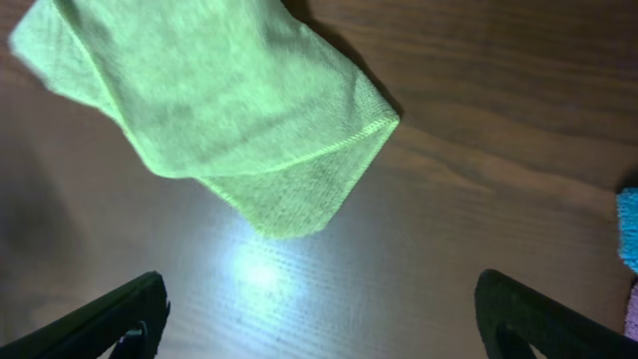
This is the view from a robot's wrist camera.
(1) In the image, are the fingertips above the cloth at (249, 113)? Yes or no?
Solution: No.
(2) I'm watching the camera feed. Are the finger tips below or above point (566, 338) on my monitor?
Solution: In the camera image, the finger tips are above point (566, 338).
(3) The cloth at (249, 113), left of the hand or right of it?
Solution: For the cloth at (249, 113), it's left.
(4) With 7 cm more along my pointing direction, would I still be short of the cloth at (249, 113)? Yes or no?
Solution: Yes.
